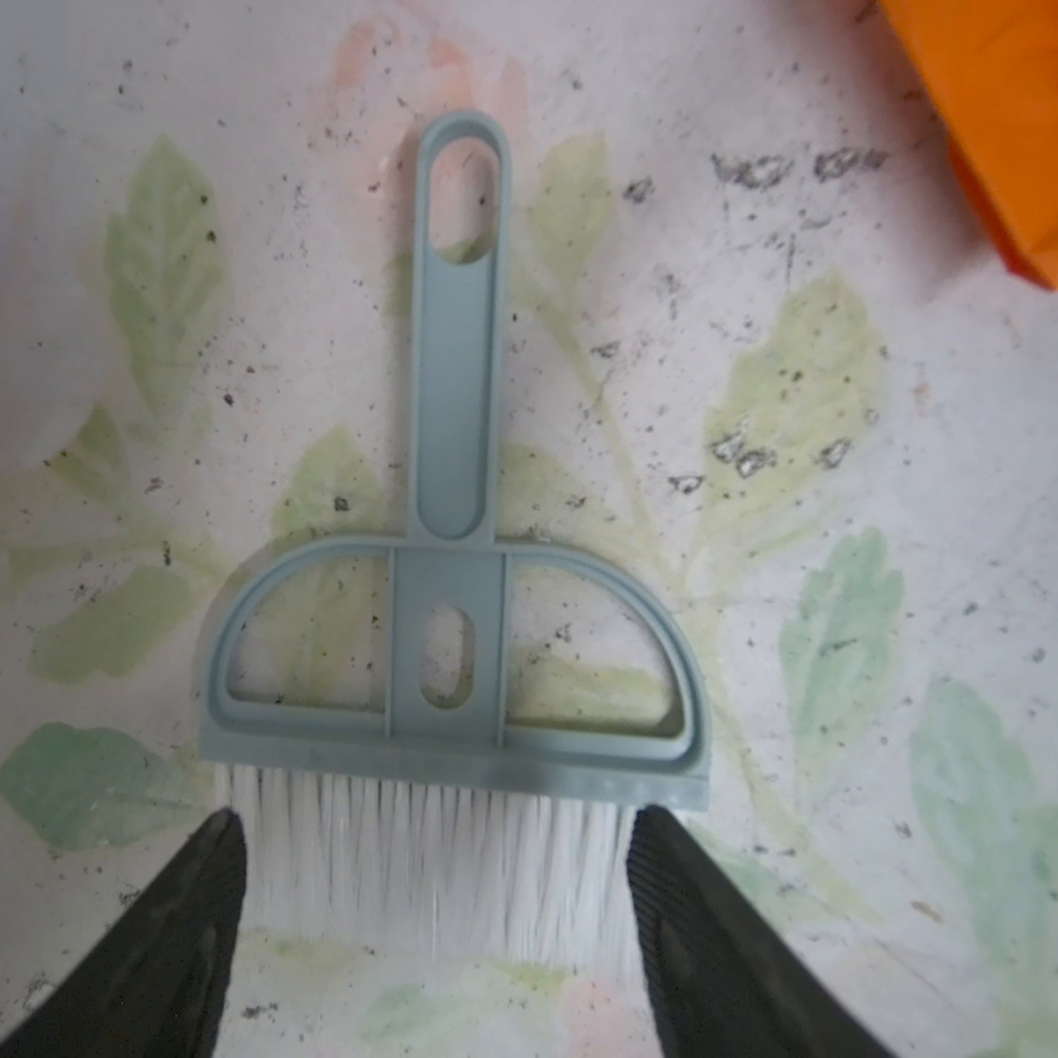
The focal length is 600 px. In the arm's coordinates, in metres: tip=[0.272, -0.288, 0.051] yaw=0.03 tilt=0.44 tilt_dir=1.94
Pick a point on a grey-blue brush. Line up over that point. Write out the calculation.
Grey-blue brush: pixel (436, 824)
Going straight down, the gripper lands at: (464, 749)
Offset right in the picture ≈ -0.007 m
Offset up in the picture ≈ -0.018 m
Picture right, in the arm's axes = (cos(yaw), sin(yaw)) = (cos(0.03), sin(0.03)) = (1.000, 0.030)
Picture up, in the arm's axes = (-sin(yaw), cos(yaw)) = (-0.030, 1.000)
Move = offset right · picture right + offset up · picture up = -0.007 · (1.000, 0.030) + (-0.018) · (-0.030, 1.000) = (-0.006, -0.018) m
Goal = tip + move = (0.272, -0.288) + (-0.006, -0.018) = (0.266, -0.306) m
Length of the move = √((-0.006)² + (-0.018)²) = 0.019 m
Already lined up (within 0.02 m)? 0.019 < 0.02, so yes
